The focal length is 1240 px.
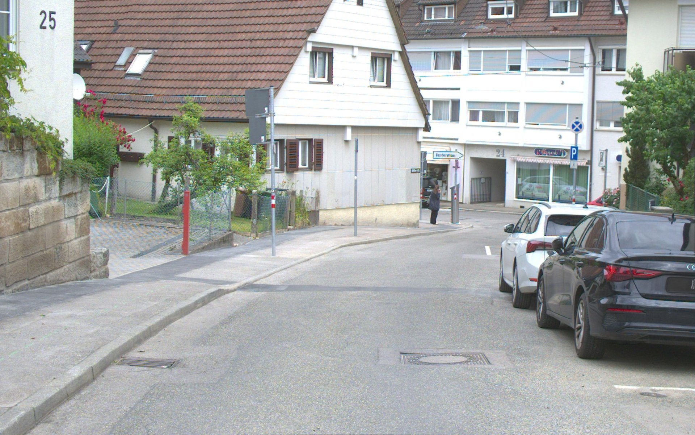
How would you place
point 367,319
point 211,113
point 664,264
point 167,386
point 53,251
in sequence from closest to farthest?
1. point 167,386
2. point 664,264
3. point 367,319
4. point 53,251
5. point 211,113

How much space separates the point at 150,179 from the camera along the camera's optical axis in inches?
1681

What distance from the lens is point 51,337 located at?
11.6 m

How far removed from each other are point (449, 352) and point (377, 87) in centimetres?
3214

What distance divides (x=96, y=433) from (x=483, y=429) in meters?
2.53

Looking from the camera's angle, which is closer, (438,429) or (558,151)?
(438,429)

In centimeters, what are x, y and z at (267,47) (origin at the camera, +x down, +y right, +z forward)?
(-547, -260, 4136)

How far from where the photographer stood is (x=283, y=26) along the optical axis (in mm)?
41637

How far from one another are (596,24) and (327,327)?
5156 centimetres

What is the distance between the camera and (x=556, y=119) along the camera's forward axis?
6467cm

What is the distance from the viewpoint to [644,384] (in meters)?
10.5

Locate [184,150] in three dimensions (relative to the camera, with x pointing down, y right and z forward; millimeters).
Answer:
(-1765, -4541, 35124)

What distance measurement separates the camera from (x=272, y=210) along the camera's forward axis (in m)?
33.4

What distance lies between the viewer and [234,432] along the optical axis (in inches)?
317

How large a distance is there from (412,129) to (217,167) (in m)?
11.1

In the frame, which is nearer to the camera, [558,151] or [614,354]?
[614,354]

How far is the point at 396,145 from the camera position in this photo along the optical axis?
4497cm

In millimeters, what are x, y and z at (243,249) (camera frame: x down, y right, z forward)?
(817, -2319, 28194)

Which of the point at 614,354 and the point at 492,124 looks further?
the point at 492,124

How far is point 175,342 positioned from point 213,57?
30.8 m

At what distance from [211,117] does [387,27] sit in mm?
9864

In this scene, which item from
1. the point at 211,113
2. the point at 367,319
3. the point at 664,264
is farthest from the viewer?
the point at 211,113

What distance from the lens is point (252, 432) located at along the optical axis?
8.08 meters
